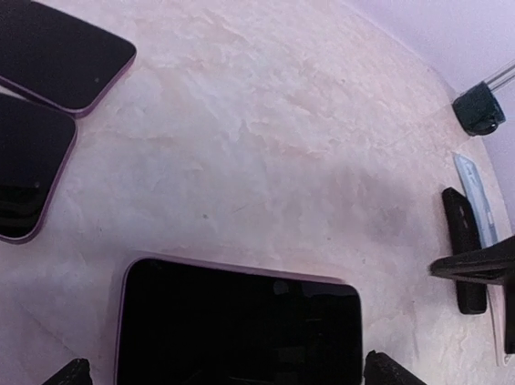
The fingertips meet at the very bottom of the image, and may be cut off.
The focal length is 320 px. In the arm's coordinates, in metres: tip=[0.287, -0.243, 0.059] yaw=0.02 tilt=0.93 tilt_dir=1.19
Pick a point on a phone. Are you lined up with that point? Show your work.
Phone: pixel (216, 337)
Going straight down, the gripper lands at: (180, 367)
Gap right in the picture ~ 0.017 m
Gap up in the picture ~ 0.015 m
Picture right, in the arm's axes = (cos(yaw), sin(yaw)) = (cos(0.02), sin(0.02)) = (1.000, 0.020)
Picture up, in the arm's axes = (-sin(yaw), cos(yaw)) = (-0.020, 1.000)
Move = gap right * picture right + gap up * picture up = 0.017 * (1.000, 0.020) + 0.015 * (-0.020, 1.000) = (0.017, 0.015) m
Target = tip + move = (0.287, -0.243) + (0.017, 0.015) = (0.304, -0.228) m
Length of the move = sqrt(0.017**2 + 0.015**2) = 0.023 m
Lined up (within 0.02 m)? 0.023 >= 0.02, so no
